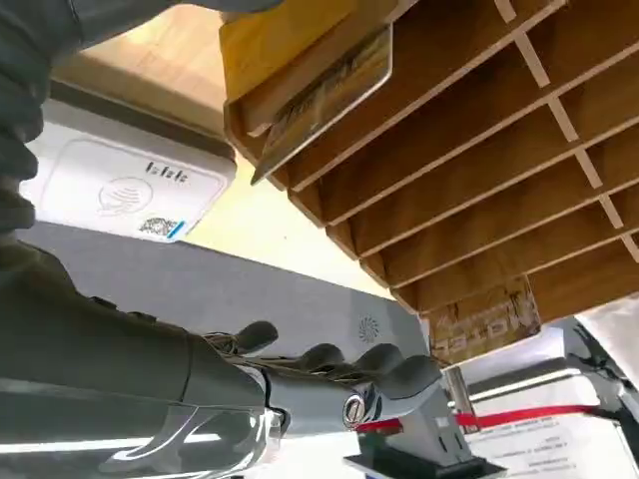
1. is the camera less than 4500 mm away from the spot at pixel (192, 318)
Yep.
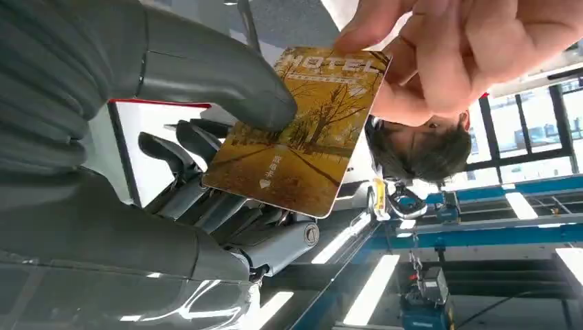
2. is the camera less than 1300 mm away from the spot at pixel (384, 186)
Nope.
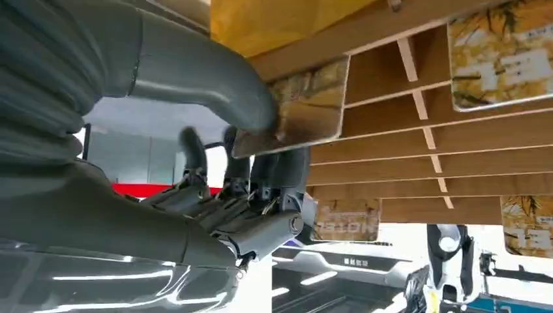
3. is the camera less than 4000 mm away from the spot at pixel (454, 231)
Yep.
